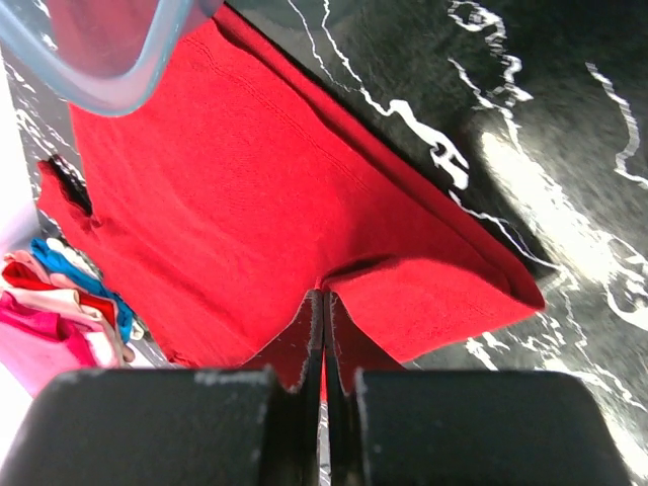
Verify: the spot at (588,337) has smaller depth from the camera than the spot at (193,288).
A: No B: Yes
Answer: B: Yes
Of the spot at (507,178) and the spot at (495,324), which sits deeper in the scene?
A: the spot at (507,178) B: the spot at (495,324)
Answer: B: the spot at (495,324)
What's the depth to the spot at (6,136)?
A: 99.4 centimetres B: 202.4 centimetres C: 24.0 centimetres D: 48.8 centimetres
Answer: D: 48.8 centimetres
